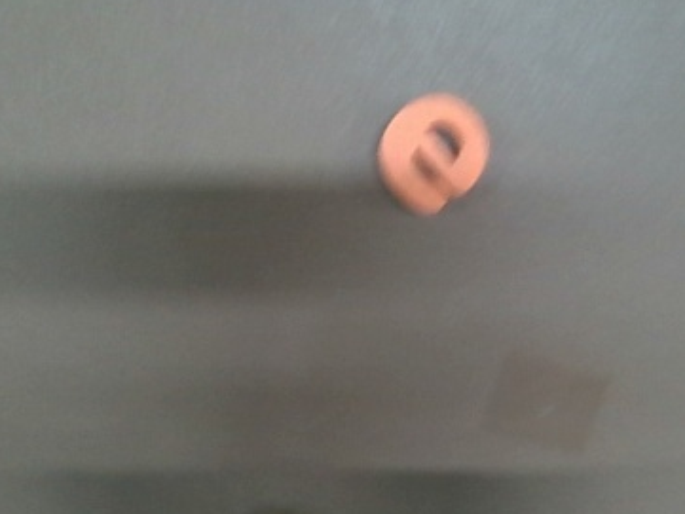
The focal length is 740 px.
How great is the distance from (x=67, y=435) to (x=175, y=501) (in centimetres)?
3.5

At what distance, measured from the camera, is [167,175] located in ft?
0.624

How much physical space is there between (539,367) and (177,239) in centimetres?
10.2

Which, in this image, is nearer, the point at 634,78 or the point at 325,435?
the point at 634,78

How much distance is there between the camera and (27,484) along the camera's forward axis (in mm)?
207

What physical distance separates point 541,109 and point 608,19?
2.6 cm

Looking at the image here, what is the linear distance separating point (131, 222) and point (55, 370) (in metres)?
0.047

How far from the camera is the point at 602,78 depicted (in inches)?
7.14

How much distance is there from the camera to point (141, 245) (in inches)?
7.63

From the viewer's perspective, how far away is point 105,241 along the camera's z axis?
194 mm

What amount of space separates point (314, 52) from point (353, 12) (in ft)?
0.044

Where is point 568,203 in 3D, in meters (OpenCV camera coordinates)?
(0.058, -0.013, 0.187)

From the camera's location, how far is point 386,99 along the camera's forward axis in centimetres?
18.5

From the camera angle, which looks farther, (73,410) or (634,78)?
(73,410)

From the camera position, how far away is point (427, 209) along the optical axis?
0.596 feet

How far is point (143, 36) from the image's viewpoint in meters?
0.185

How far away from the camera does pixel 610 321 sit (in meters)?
0.192

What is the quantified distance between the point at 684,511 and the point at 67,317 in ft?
0.590

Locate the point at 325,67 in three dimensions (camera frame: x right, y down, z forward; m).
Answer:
(-0.004, -0.046, 0.184)

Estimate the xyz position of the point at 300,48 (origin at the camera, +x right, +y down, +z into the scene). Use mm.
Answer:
(-10, -50, 184)
